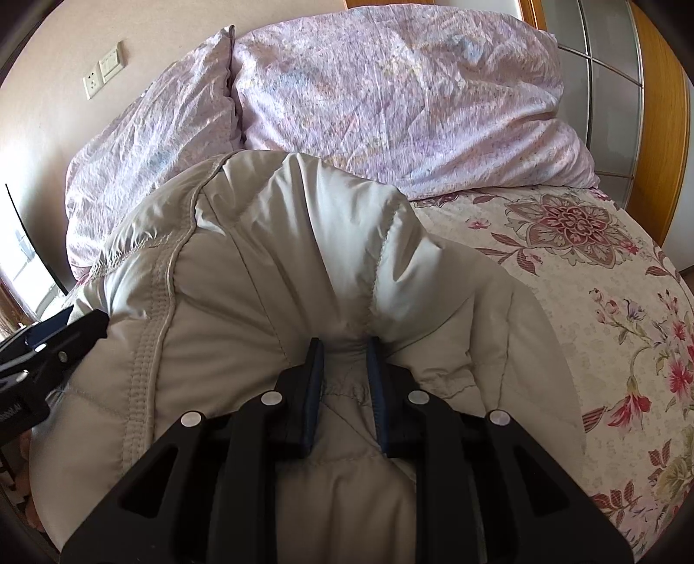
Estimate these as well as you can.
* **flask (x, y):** can't see any flask
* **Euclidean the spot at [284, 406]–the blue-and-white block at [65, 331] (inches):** blue-and-white block not found
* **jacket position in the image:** [243, 260]
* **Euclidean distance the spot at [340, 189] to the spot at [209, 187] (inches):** 2.8
